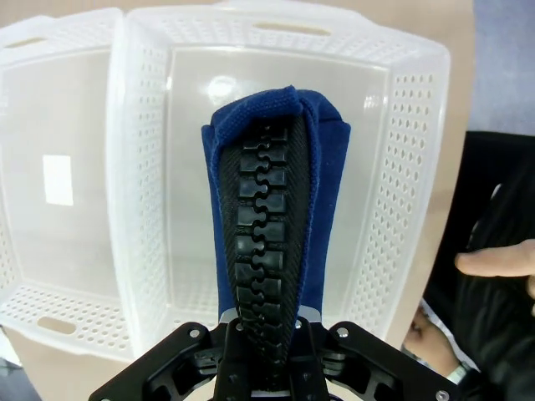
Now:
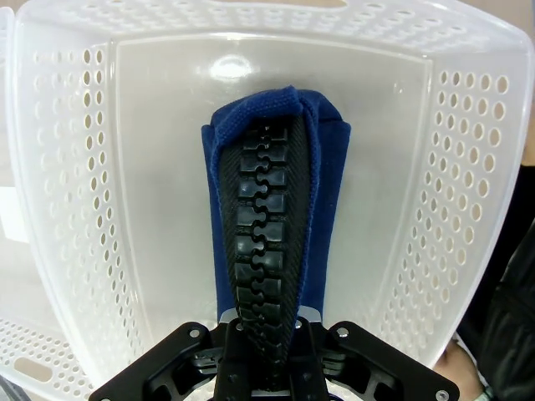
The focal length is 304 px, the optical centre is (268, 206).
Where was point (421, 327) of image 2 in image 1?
[392, 253]
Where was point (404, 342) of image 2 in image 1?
[381, 271]
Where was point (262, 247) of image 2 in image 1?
moved
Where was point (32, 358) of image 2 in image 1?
[58, 316]
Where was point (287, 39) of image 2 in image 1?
[292, 55]
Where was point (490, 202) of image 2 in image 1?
[425, 151]
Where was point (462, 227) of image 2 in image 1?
[411, 172]
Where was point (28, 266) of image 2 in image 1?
[66, 229]
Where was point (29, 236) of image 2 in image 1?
[114, 169]
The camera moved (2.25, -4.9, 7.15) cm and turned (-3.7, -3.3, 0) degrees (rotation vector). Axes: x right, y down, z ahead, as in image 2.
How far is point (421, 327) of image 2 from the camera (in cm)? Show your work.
Same point in image 1: (392, 253)
Lens distortion: too large to triangulate
Depth by eye: about 15.5 cm
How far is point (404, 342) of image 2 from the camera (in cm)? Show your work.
Same point in image 1: (381, 271)
Lens distortion: too large to triangulate
Depth by eye: about 17.0 cm
